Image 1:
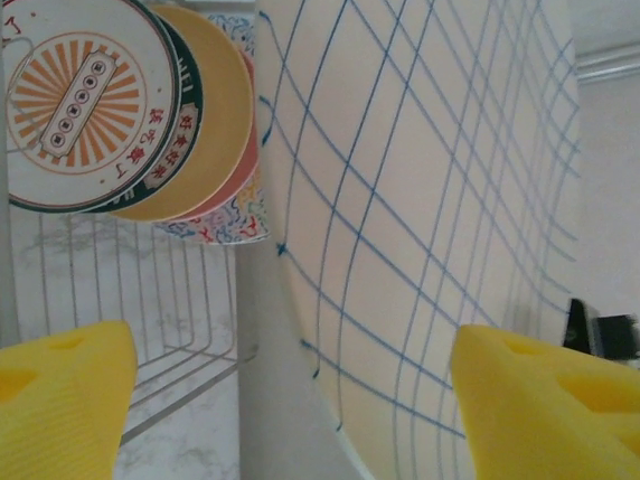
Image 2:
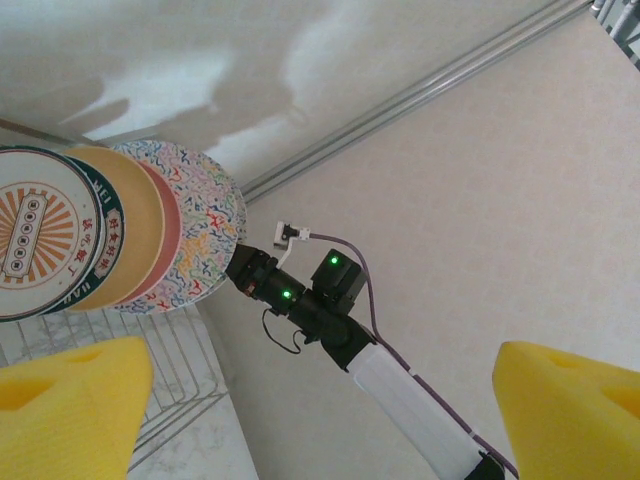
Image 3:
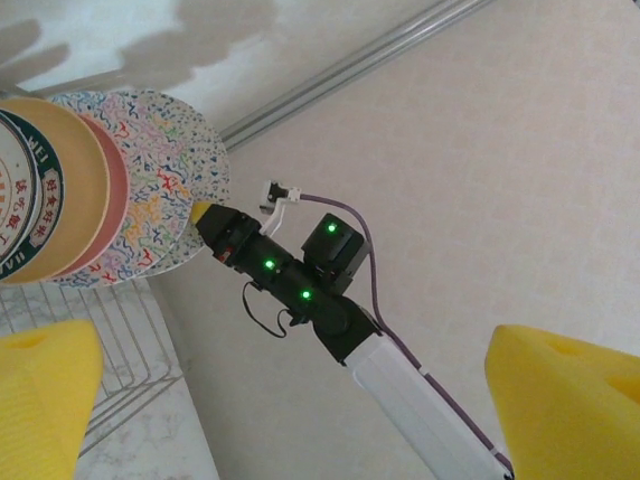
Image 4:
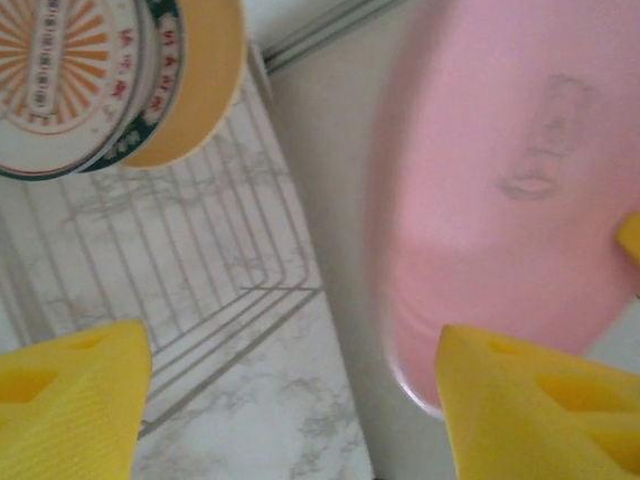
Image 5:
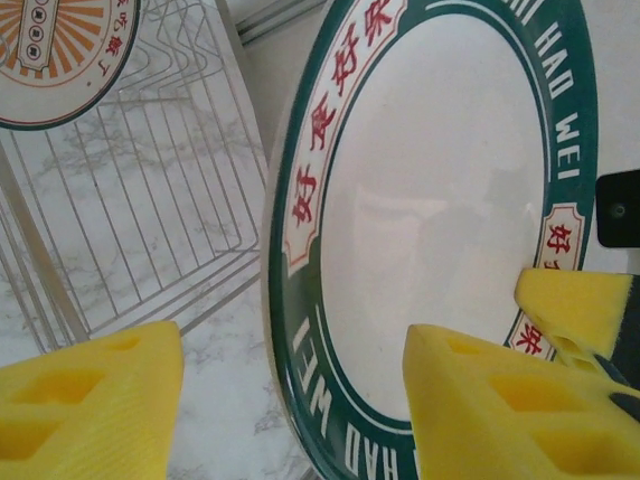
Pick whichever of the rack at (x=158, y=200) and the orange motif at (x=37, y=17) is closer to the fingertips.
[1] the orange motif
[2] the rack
1
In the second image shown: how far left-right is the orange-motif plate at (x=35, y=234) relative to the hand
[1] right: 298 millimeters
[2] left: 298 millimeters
2
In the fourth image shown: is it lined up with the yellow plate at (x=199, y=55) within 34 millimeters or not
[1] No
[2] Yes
1
